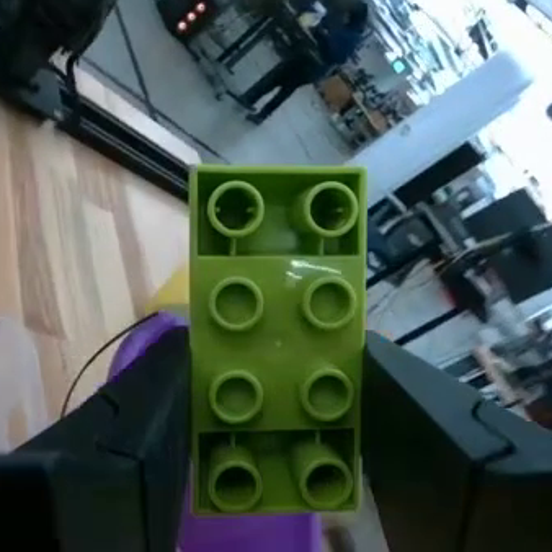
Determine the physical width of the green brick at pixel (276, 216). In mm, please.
31mm.

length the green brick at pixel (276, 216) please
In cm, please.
6.3cm.

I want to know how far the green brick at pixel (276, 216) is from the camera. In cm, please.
9.7cm.

